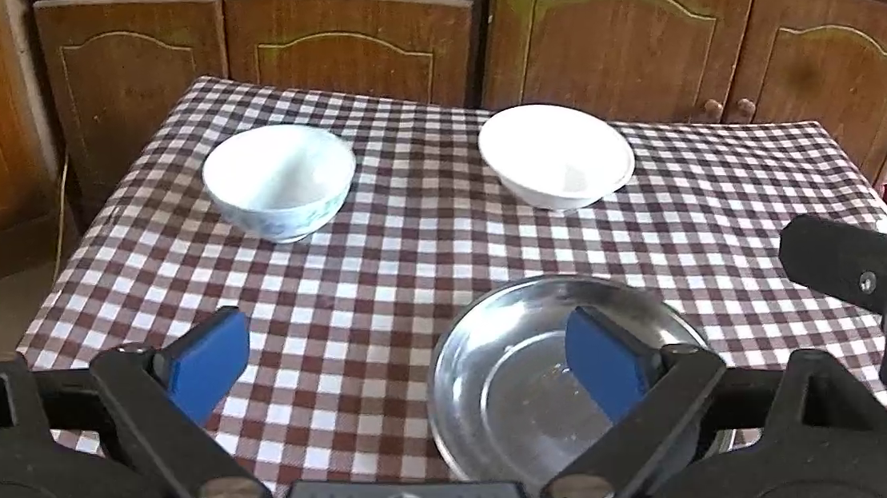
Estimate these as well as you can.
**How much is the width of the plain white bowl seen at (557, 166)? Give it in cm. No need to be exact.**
15 cm, roughly.

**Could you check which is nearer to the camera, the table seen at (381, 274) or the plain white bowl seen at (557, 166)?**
The table is nearer the lens.

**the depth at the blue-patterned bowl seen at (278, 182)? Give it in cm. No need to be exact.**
Estimated at 54 cm.

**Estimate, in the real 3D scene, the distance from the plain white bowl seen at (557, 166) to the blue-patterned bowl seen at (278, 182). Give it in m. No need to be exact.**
About 0.28 m.

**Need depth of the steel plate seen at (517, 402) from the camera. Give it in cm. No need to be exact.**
Close to 39 cm.

